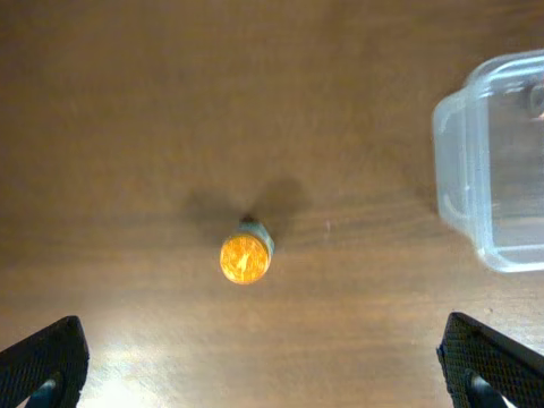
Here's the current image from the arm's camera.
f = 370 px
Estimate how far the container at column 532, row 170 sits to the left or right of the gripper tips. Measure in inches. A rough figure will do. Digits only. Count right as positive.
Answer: 9
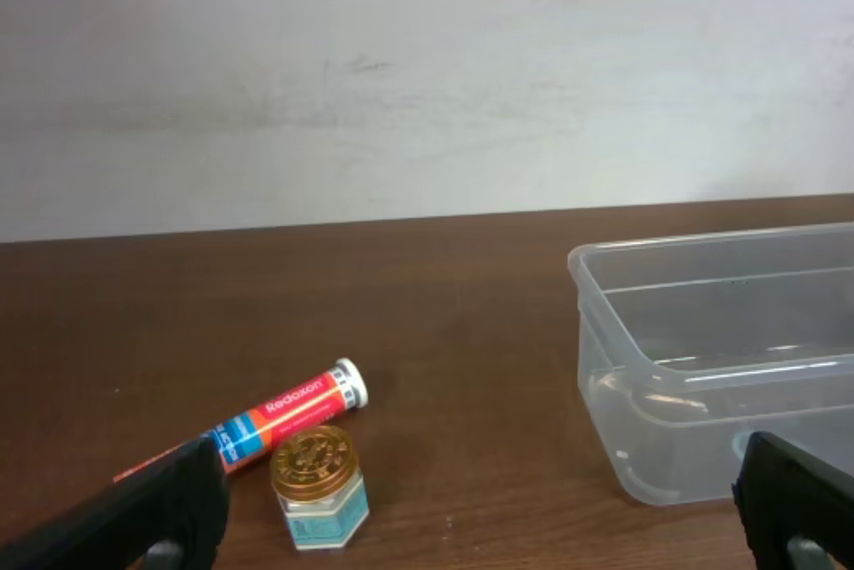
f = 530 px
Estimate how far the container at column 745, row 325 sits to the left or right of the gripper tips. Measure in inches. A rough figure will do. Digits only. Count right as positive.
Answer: 7
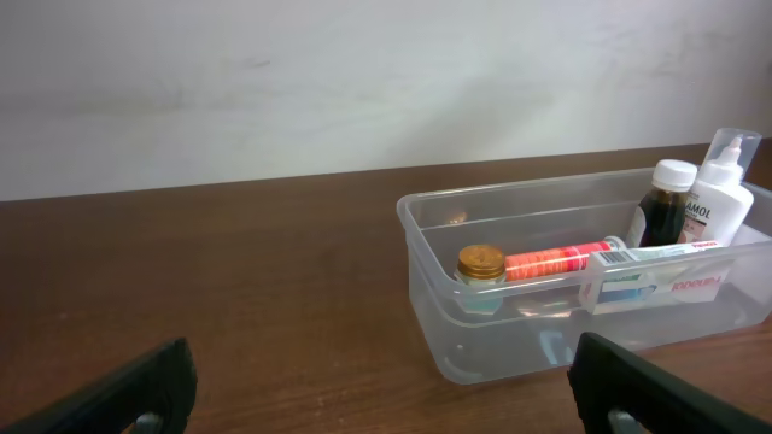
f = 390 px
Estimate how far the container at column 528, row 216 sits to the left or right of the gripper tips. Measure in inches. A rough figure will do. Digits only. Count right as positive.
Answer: 5
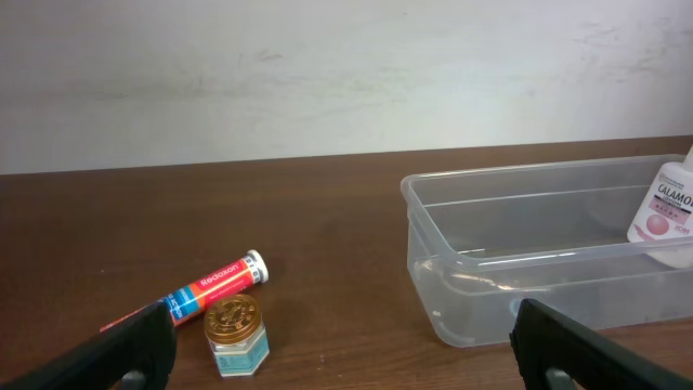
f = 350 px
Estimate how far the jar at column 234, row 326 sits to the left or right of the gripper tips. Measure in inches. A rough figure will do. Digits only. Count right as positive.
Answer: -3
